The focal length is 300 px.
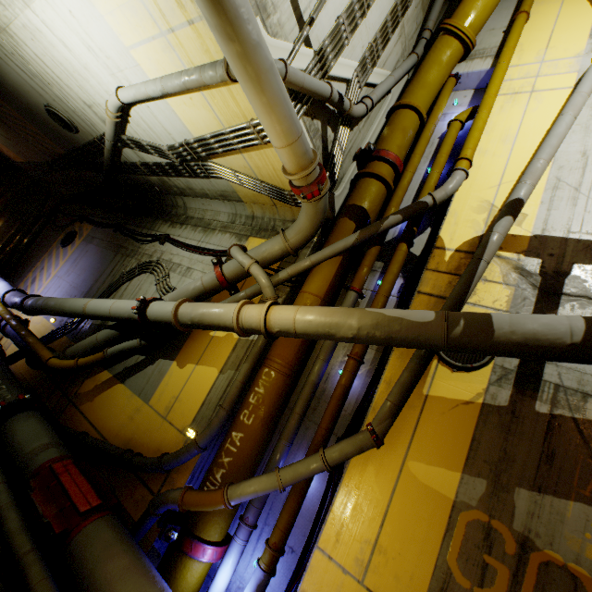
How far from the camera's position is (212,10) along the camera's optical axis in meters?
3.04

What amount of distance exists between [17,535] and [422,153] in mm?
9606

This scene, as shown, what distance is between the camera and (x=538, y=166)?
466 cm

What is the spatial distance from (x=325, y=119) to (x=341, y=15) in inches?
62.7

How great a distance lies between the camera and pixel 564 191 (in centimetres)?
485

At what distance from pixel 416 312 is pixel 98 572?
17.0 ft

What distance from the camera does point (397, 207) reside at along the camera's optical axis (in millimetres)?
6207

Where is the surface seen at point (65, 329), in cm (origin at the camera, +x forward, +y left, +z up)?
(887, 691, -101)

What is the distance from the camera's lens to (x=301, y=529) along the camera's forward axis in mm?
4543

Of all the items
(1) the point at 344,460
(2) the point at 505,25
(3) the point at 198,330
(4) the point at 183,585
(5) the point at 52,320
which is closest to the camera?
(1) the point at 344,460

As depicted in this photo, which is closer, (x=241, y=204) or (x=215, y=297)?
(x=215, y=297)

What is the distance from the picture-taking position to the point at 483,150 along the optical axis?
19.2ft

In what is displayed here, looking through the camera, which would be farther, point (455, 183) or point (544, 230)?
point (455, 183)

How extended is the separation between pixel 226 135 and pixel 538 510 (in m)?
6.97

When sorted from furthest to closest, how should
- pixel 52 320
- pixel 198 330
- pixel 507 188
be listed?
1. pixel 52 320
2. pixel 198 330
3. pixel 507 188

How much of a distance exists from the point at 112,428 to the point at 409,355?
6.34 meters

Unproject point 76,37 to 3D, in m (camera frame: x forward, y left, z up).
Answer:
(5.11, 3.79, 4.46)

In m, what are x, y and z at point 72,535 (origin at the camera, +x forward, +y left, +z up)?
(4.12, 3.11, -3.33)

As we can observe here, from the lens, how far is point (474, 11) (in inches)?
258

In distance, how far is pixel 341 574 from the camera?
12.3 ft

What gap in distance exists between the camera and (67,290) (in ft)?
33.1

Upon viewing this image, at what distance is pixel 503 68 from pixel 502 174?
8.55 feet

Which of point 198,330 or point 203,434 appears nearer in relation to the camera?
point 203,434
